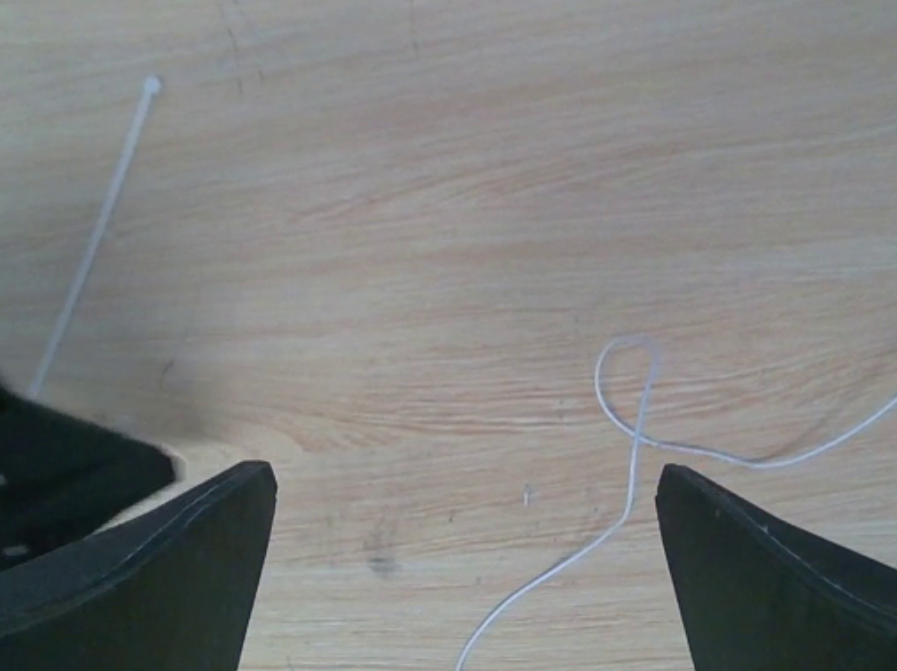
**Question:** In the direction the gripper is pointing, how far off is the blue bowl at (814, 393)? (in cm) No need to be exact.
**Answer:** I can't find the blue bowl in this picture.

**Question:** If the hand keeps moving straight where it points, how far until the fingertips are level with the thin pale strip at (91, 251)? (in cm) No need to be exact.
**Answer:** 21 centimeters ahead.

